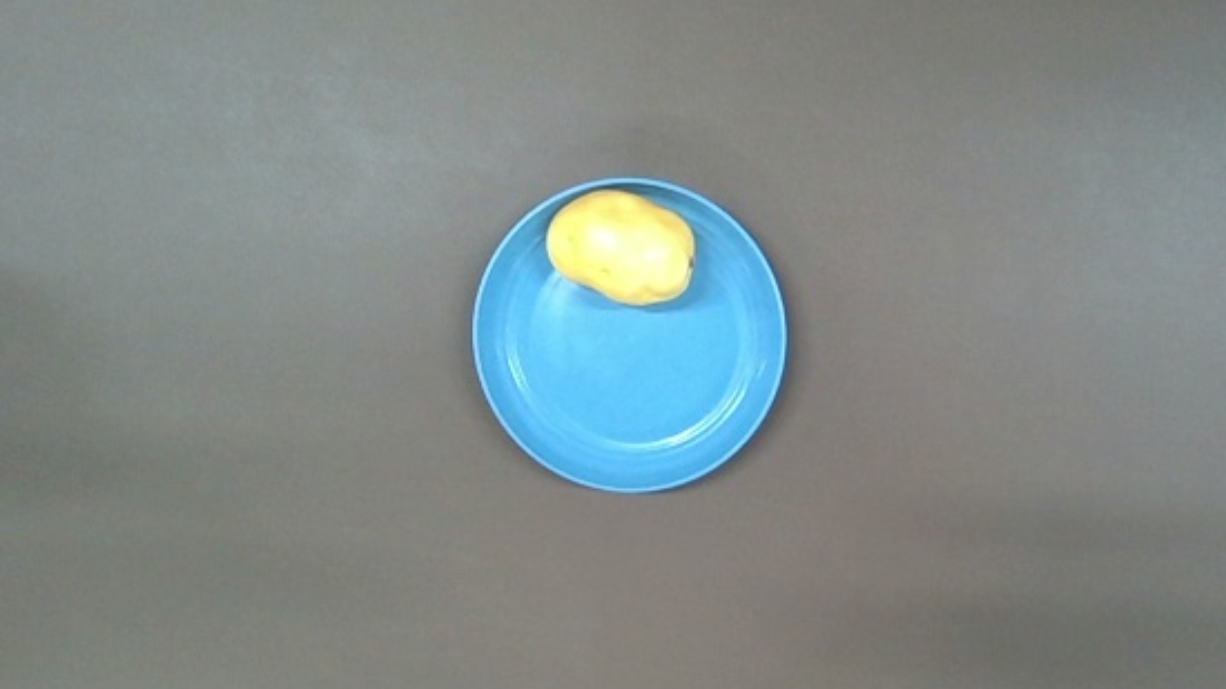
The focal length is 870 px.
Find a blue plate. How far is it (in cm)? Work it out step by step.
Pixel: (627, 398)
Edge pixels: (473, 335), (785, 335)
Span in the image = 785 − 473 = 312 px
Real span ≈ 20.1 cm
Depth = focal length × real span / span in the image = 870 × 20.1 / 312 = 56.0 cm
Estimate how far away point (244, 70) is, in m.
0.555
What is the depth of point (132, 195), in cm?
56.6
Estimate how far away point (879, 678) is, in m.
0.607
